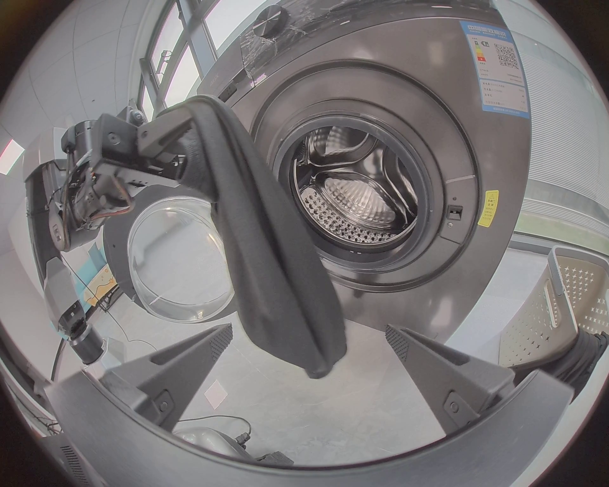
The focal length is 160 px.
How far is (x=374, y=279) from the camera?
362 millimetres

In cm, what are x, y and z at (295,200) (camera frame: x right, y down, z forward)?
(-2.5, -10.9, 41.9)

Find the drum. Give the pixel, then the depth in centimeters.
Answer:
(356,197), 57.4 centimeters

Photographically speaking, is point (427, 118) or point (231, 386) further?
point (231, 386)

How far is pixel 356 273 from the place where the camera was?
385mm

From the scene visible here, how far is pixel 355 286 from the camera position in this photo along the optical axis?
0.41 metres

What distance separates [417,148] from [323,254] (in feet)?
1.00

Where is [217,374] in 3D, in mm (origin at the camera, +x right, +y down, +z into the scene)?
(-359, 540, 511)

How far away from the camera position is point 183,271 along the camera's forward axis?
35.1cm

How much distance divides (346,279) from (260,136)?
15.32 inches

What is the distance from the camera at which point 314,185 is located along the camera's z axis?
63.0 cm

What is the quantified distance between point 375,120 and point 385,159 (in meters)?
0.30

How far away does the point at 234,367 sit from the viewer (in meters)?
0.53

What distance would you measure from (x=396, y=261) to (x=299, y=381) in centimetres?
48.9

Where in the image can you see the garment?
(273, 254)

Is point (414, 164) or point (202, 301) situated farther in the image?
point (202, 301)

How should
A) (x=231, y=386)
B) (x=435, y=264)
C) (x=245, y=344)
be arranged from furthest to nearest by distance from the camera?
(x=245, y=344), (x=231, y=386), (x=435, y=264)

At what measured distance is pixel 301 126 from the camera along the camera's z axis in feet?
0.76

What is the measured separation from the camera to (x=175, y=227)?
300 millimetres
